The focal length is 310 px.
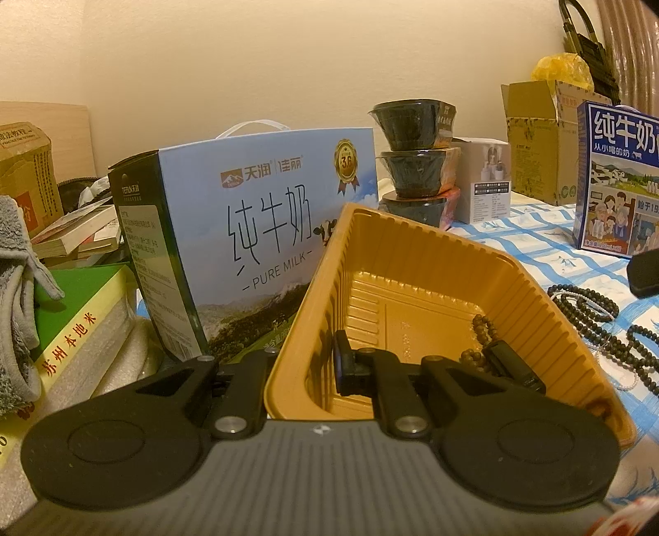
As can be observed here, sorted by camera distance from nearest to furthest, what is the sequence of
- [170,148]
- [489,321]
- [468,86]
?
1. [170,148]
2. [489,321]
3. [468,86]

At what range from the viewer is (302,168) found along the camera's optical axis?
0.253 meters

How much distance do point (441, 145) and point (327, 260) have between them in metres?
0.425

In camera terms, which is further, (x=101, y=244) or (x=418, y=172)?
(x=418, y=172)

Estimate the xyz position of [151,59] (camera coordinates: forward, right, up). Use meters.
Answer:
(0.846, -0.643, 0.768)

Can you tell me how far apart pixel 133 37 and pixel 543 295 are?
1421 mm

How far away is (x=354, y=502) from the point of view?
0.116 ft

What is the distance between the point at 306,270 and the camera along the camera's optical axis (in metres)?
0.278

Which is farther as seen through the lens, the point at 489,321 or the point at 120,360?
the point at 489,321

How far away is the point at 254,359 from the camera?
0.327 ft

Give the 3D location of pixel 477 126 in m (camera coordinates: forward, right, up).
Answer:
(1.114, 0.677, 0.582)

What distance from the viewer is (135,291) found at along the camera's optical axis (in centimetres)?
26.7

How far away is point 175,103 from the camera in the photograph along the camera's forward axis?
3.085 ft

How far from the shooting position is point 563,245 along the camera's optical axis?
0.444 m

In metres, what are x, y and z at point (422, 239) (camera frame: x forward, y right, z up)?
(0.310, 0.107, 0.023)

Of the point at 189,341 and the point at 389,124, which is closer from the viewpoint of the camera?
the point at 189,341

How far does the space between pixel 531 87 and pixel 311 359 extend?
1057 millimetres

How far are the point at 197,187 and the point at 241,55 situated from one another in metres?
1.038

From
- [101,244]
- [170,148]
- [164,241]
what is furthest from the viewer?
[101,244]

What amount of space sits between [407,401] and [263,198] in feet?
0.608

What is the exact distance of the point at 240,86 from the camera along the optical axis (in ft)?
3.145

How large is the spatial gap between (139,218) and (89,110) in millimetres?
1207

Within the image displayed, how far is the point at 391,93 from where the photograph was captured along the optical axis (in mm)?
1039
